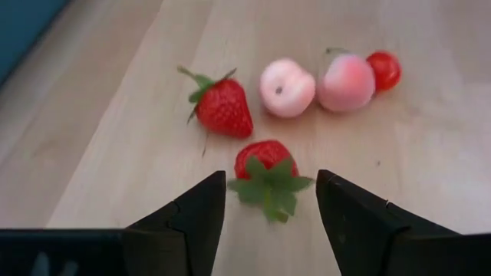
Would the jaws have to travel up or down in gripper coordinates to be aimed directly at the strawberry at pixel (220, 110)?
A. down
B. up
B
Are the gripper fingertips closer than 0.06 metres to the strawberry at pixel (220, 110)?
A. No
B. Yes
B
